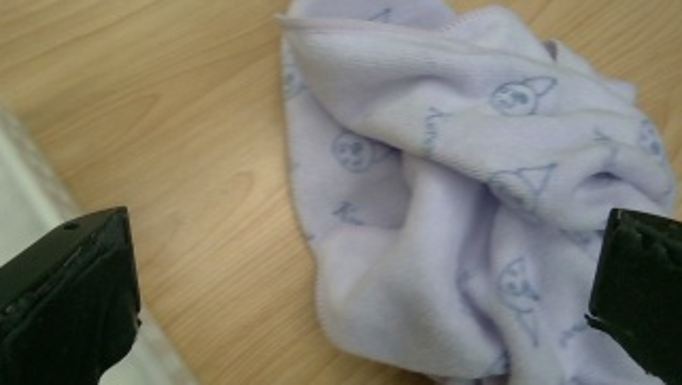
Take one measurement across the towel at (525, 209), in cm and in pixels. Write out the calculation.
Real size ~ 15.9 cm
Edge pixels: (304, 232), (674, 195)
Apparent size = sqrt((674 - 304)**2 + (232 - 195)**2) = 372 px
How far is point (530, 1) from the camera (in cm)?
28.0
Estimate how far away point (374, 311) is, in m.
0.186
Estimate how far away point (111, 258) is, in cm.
7.9
